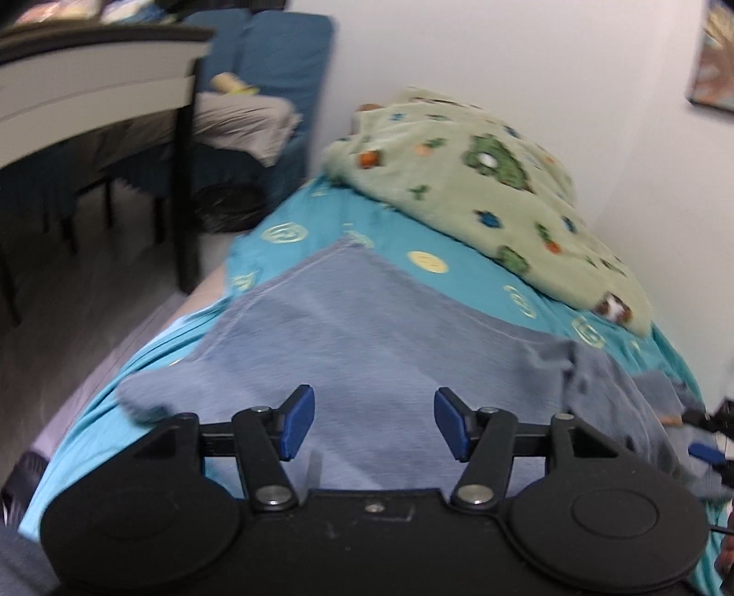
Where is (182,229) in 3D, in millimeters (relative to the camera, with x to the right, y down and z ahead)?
(-517, -228, 794)

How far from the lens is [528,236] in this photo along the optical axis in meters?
0.688

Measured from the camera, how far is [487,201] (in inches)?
27.60

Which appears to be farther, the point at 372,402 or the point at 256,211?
the point at 256,211

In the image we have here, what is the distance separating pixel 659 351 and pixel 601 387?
56.6 cm

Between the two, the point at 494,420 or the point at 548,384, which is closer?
the point at 494,420

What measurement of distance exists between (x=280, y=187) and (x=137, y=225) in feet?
2.252

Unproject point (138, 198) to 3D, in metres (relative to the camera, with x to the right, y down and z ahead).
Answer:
(-1.118, -0.550, 1.258)

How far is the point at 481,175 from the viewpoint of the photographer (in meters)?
0.718

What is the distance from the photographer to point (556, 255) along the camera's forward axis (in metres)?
0.679

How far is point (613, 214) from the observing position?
111.7 cm

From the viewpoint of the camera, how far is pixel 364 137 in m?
0.744

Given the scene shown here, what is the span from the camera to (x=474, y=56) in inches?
37.82

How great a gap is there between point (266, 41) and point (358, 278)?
115.0cm

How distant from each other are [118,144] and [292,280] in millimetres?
908

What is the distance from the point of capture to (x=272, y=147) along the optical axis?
2.736 feet

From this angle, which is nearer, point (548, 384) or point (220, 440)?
point (220, 440)

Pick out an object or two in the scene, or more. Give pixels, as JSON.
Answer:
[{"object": "flat leg panel", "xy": [367, 330]}]
